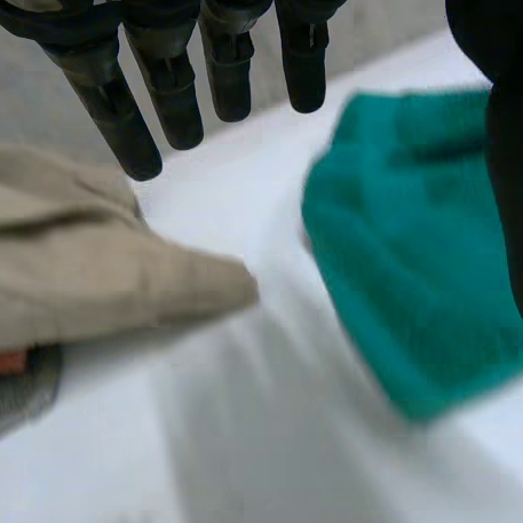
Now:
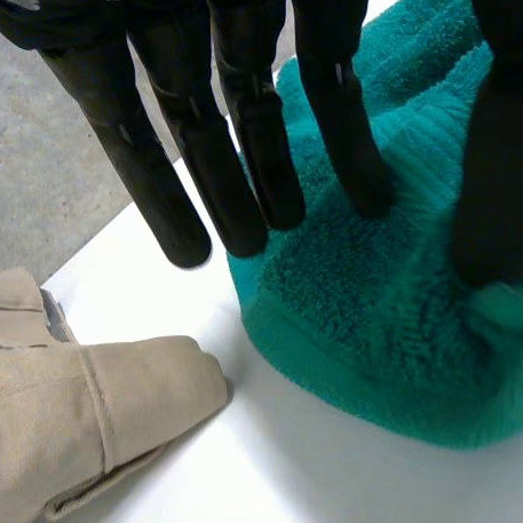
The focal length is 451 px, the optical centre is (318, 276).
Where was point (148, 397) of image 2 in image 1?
[220, 287]
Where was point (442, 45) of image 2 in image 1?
[455, 142]
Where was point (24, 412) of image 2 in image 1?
[164, 271]
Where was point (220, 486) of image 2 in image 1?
[243, 341]
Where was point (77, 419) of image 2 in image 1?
[186, 284]
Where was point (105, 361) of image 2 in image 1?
[204, 261]
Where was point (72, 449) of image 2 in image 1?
[181, 297]
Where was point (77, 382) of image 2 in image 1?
[190, 266]
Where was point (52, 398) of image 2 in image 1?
[177, 270]
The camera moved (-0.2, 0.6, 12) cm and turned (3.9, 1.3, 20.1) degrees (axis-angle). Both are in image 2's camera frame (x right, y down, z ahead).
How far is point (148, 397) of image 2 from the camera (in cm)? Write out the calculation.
In image 1: (220, 287)
Lens distortion: small
Corrected for the turn = (220, 287) rotated by (-3.9, -1.3, -20.1) degrees = (224, 353)
Disparity in x = 224 - 148 = 76 px
Pixels from centre = 224 - 318 = -94 px
Depth = (focal length * move right - pixels from centre * move ahead) / disparity = (451 * (-0.2) - (-94) * 12) / 76 = (-90.2 - (-1128)) / 76 = 1037.8 / 76 = 13.7 cm
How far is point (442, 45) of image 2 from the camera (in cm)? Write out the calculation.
In image 1: (455, 142)
Lens distortion: small
Corrected for the turn = (455, 142) rotated by (-3.9, -1.3, -20.1) degrees = (394, 139)
Disparity in y = 139 - 45 = 94 px
Pixels from centre = 139 - 276 = -137 px
Depth = (focal length * move down - pixels from centre * move ahead) / disparity = (451 * 0.6 - (-137) * 12) / 94 = (270.6 - (-1644)) / 94 = 1914.6 / 94 = 20.4 cm
